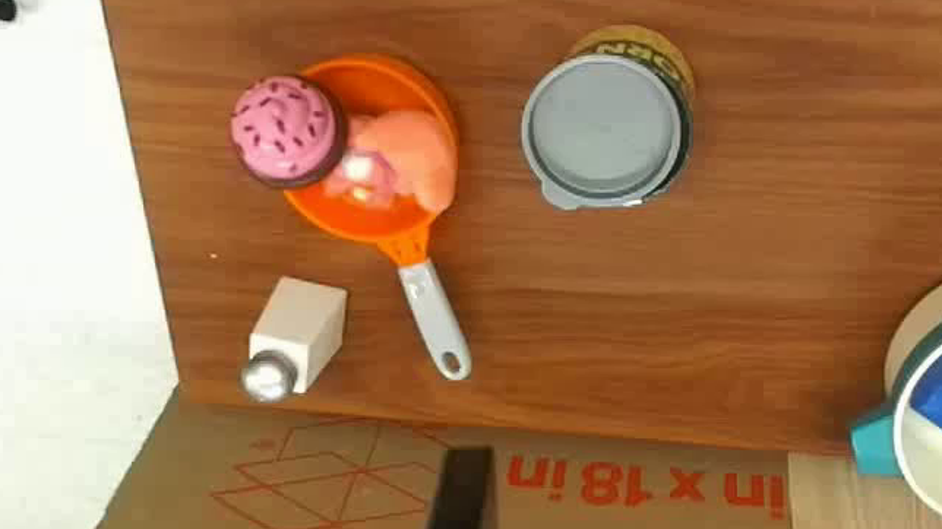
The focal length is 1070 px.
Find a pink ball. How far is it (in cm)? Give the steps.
Pixel: (281, 130)
Endpoints: (263, 79), (315, 182)
Size in the image = √((315 − 263)² + (182 − 79)²) = 115 px
Physical size ≈ 4.7 cm
Distance = focal length × physical size / size in the image = 1070 × 4.7 / 115 = 43.7 cm
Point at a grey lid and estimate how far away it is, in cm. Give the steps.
Pixel: (601, 127)
Endpoints: (522, 130), (682, 130)
Size in the image = 682 − 522 = 160 px
Physical size ≈ 6.6 cm
Distance = focal length × physical size / size in the image = 1070 × 6.6 / 160 = 44.1 cm
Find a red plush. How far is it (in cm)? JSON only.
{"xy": [421, 149], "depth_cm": 47.1}
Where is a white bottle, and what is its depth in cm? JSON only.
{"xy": [309, 322], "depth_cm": 53.1}
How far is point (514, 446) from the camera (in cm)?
62.5
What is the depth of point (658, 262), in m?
0.535
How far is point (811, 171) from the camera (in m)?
0.503
